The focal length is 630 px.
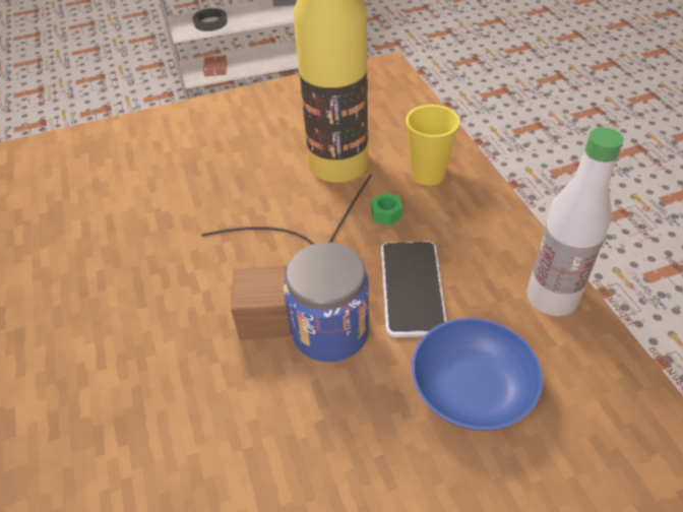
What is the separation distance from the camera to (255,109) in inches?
40.10

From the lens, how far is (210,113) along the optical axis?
101.6 centimetres

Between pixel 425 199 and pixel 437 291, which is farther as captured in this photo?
pixel 425 199

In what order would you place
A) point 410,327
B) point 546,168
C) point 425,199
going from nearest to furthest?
point 410,327 → point 425,199 → point 546,168

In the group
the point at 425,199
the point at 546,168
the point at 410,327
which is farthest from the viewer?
the point at 546,168

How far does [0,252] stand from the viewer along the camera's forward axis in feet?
2.707

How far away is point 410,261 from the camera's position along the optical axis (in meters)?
0.775

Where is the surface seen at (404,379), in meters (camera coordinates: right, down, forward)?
(0.067, 0.133, 0.674)

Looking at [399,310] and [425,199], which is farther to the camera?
[425,199]

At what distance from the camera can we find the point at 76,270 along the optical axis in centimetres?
79.8

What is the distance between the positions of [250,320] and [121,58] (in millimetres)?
2228

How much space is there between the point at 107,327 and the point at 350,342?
291 mm

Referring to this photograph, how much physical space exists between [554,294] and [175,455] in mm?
437

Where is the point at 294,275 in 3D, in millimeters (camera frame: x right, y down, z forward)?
(-48, 20, 636)

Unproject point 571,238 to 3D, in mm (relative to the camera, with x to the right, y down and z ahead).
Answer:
(231, -18, 630)

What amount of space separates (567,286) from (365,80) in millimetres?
356

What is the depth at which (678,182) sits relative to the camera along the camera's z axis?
1945 mm

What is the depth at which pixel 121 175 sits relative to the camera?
0.921 m

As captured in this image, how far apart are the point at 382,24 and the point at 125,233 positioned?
2.116m

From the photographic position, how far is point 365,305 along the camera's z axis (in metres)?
0.651

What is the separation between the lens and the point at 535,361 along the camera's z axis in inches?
25.42

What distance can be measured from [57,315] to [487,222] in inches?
21.59
